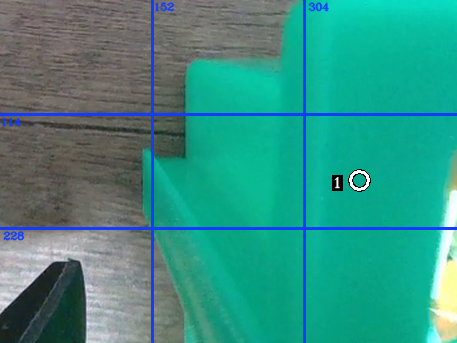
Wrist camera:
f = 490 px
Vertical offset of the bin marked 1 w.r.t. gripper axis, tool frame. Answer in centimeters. up: 4.6
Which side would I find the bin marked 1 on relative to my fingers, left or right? right
